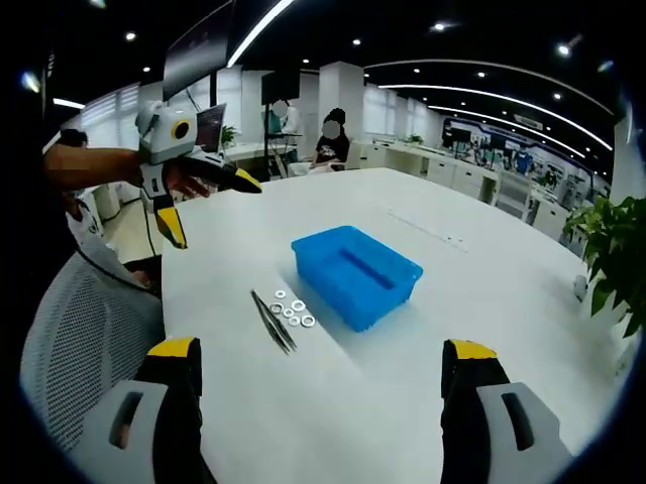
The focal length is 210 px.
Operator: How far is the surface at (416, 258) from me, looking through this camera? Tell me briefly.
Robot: 389 mm, roughly.
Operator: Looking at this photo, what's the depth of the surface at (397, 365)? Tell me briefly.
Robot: Depth: 204 mm.
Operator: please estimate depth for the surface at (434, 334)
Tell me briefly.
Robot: 237 mm or so.
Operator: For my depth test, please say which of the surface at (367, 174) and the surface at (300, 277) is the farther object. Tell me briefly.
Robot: The farther one is the surface at (367, 174).
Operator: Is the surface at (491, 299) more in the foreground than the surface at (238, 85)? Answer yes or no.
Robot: yes
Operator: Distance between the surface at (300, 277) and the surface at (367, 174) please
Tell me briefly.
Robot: They're about 834 mm apart.
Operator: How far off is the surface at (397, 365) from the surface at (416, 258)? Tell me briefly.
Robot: About 236 mm, straight-line.
